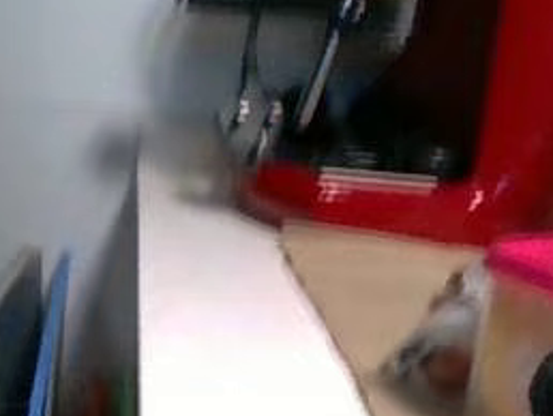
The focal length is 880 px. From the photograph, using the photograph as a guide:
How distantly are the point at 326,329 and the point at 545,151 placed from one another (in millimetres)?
236

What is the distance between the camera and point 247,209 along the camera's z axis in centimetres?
60.2

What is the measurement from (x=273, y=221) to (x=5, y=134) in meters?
0.279

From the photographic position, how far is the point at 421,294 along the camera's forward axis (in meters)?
0.455

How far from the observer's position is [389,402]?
319 mm

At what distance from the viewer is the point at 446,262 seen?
521mm

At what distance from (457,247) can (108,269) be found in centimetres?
33.6

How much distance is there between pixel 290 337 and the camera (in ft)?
1.247

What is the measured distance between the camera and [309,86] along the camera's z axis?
1.822 ft

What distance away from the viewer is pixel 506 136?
0.559 metres

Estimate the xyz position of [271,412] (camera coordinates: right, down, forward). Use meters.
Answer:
(-0.002, 0.072, 0.303)

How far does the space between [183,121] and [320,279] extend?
32.4 cm

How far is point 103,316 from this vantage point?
2.532 feet

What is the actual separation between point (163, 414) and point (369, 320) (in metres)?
0.144

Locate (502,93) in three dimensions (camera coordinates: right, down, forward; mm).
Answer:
(136, -68, 555)

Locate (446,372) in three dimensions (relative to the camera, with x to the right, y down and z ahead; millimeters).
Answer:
(64, 62, 330)

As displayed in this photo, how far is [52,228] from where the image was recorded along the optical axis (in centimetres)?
74.9
